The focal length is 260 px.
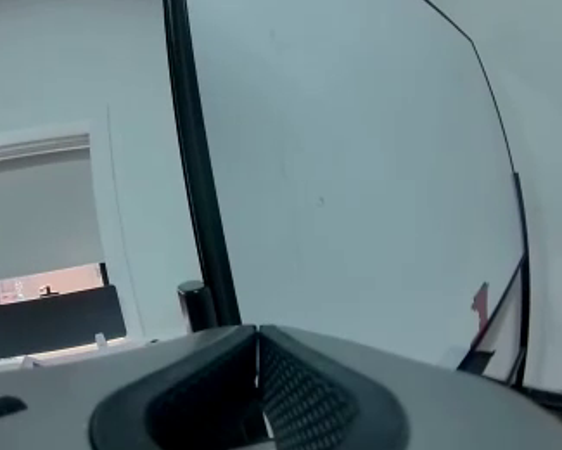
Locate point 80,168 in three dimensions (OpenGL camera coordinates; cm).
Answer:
(-102.8, 27.8, -109.7)

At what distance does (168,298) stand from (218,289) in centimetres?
125.3

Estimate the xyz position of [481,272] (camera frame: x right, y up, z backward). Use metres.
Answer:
(0.449, -0.111, -0.518)

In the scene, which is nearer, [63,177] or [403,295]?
[403,295]

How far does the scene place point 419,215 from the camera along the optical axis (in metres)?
0.354

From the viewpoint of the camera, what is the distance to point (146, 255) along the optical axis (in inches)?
47.52

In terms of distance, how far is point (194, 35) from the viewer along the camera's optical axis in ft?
0.588

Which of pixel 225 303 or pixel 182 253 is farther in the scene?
pixel 182 253

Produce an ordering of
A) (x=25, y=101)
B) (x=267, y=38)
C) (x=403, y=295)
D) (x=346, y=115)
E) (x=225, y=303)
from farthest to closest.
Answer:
(x=25, y=101) → (x=403, y=295) → (x=346, y=115) → (x=267, y=38) → (x=225, y=303)

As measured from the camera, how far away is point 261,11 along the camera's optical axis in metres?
0.221

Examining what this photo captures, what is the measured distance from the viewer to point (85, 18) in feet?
3.193

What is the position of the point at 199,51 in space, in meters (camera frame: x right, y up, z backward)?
(-0.065, 0.143, -0.182)

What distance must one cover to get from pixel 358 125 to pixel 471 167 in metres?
0.410

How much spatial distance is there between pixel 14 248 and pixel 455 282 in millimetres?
1715

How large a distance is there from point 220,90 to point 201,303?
0.532 feet

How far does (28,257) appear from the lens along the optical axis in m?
0.974

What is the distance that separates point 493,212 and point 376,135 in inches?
21.65

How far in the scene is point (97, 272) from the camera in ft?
3.830

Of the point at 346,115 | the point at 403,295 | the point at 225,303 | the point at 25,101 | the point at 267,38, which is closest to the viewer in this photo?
the point at 225,303

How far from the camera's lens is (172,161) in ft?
4.126

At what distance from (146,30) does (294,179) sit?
5.297 ft

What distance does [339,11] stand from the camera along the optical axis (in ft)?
0.967

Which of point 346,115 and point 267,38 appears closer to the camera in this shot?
point 267,38
